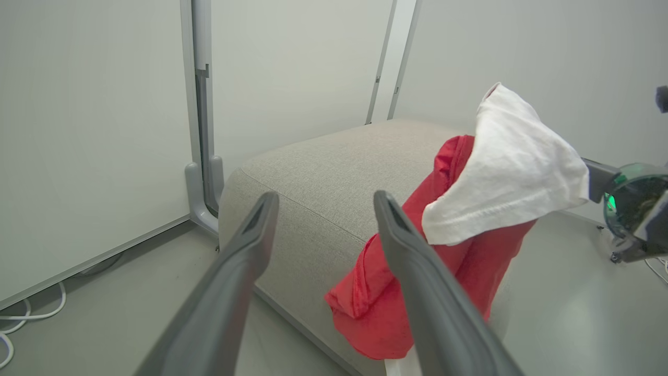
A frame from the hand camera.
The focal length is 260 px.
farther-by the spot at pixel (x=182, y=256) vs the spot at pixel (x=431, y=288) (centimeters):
65.2
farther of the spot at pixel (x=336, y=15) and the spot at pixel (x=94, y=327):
spot at pixel (x=336, y=15)
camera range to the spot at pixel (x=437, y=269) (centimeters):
6.5
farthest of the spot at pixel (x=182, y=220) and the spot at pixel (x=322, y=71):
spot at pixel (x=322, y=71)
